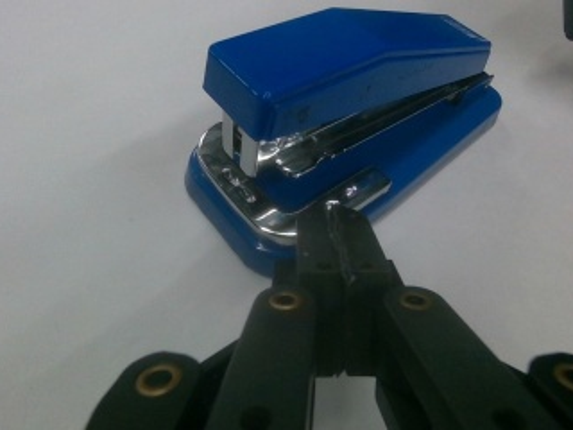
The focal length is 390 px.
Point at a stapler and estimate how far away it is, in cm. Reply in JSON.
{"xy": [351, 92], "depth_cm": 9.7}
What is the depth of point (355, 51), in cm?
9.5
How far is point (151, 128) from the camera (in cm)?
14.7
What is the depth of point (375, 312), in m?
0.07
